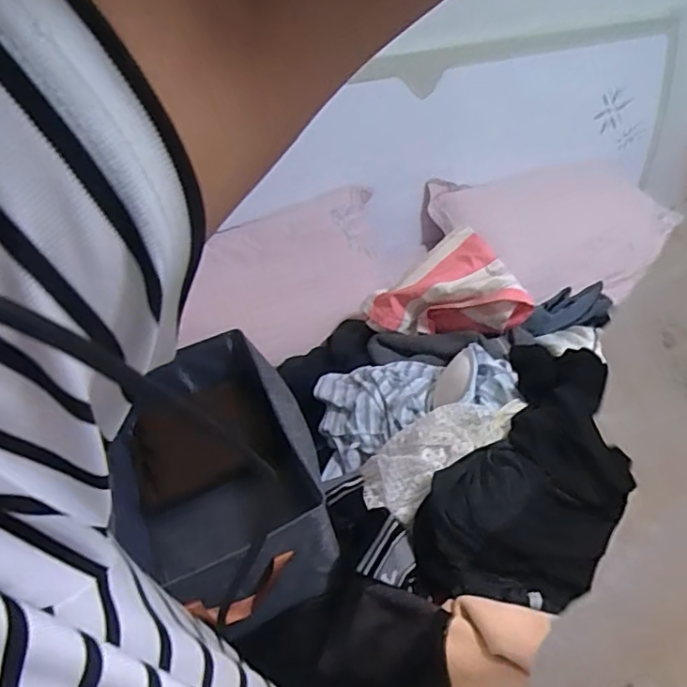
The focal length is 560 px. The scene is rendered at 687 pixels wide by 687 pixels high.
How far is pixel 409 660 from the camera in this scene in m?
0.67

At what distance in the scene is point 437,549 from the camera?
747mm

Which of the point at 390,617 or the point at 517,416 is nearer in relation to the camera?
the point at 390,617

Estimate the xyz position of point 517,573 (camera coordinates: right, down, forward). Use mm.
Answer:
(215, 285, 693)

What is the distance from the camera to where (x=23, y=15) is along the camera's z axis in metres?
0.11

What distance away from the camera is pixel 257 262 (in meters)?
1.21

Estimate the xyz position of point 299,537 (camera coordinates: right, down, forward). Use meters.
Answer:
(-0.056, 0.248, 0.721)

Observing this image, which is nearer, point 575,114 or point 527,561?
point 527,561

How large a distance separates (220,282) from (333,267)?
0.24 meters

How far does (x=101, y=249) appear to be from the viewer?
0.435 ft

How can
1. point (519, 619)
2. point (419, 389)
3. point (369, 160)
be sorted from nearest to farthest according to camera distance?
point (519, 619) → point (419, 389) → point (369, 160)

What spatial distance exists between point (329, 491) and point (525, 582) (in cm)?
35.0

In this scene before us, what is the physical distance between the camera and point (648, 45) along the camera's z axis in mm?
1581

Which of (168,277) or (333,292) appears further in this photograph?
(333,292)

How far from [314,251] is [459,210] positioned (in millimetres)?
487

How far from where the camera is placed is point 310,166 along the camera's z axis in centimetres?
140.3

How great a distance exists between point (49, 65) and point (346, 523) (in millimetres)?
784

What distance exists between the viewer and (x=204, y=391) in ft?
3.58

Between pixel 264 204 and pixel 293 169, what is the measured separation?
0.503 feet

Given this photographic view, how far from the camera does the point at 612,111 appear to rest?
5.421 ft

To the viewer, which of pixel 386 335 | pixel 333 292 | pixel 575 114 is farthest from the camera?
pixel 575 114

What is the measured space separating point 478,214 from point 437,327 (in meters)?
0.56

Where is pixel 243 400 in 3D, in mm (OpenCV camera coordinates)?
(-192, 109, 1083)
